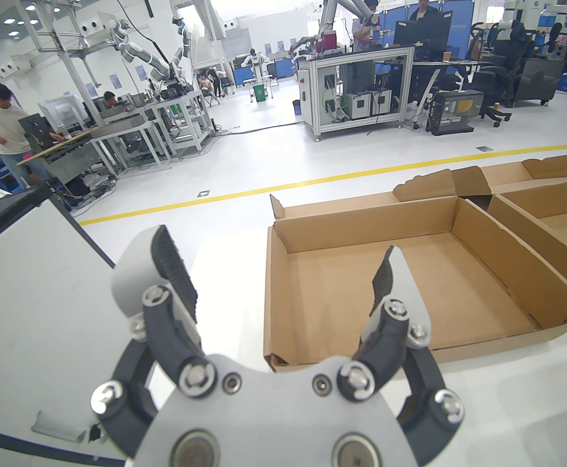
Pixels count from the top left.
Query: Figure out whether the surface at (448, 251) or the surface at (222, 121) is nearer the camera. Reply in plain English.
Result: Comparing the surface at (222, 121) and the surface at (448, 251), the smaller distance from the camera belongs to the surface at (448, 251).
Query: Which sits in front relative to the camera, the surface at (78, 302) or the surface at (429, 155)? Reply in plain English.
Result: Of the surface at (78, 302) and the surface at (429, 155), the camera is closer to the surface at (78, 302).
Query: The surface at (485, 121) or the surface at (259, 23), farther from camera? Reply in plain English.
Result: Of the surface at (485, 121) and the surface at (259, 23), the one farther from the camera is the surface at (259, 23).
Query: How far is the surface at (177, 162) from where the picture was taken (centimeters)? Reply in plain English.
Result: The surface at (177, 162) sits 331 cm from the camera.
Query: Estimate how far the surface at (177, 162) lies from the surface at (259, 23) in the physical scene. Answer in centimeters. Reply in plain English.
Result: The surface at (259, 23) and the surface at (177, 162) sit about 405 cm from each other.
